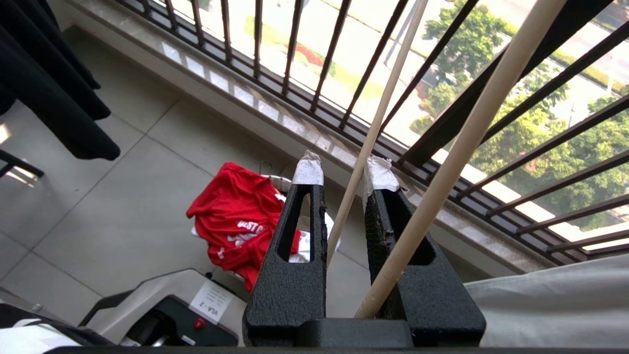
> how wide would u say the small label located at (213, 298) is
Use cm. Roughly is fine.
The small label located at (213, 298): about 10 centimetres.
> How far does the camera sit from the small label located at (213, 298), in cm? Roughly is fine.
Roughly 101 centimetres from the viewpoint.
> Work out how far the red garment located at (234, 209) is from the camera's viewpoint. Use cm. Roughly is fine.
I'd say 100 centimetres.
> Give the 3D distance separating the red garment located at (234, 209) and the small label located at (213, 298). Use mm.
I get 290 millimetres.
